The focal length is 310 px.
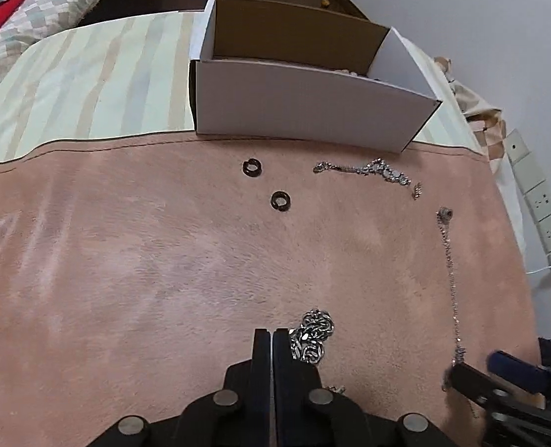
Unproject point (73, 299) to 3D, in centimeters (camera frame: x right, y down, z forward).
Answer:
(-12.3, 4.3, 15.0)

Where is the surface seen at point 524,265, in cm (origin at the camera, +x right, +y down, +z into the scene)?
(26.0, 3.5, 23.6)

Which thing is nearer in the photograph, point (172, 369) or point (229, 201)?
point (172, 369)

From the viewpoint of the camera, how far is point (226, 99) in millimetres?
190

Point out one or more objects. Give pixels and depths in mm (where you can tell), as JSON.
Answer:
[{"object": "pink cloth", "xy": [116, 267], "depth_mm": 164}, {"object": "bunched heavy chain", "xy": [312, 334]}, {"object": "short silver chain", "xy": [364, 168]}, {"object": "white box", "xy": [305, 104], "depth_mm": 200}]

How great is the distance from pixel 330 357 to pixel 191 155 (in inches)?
6.49

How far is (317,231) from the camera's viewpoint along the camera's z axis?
0.657ft

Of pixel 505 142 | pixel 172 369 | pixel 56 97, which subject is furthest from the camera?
pixel 505 142

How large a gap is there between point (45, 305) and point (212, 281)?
0.111m

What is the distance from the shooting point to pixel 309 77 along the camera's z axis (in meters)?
0.177

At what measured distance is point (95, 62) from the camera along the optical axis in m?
0.245

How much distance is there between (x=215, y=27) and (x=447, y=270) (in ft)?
0.957

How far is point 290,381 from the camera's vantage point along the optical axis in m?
0.082

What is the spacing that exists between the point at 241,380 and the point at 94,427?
0.119 meters

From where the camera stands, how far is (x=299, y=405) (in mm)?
72

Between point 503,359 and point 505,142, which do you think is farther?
point 505,142

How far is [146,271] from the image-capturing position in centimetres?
16.7

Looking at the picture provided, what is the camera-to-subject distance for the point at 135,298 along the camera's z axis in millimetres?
159
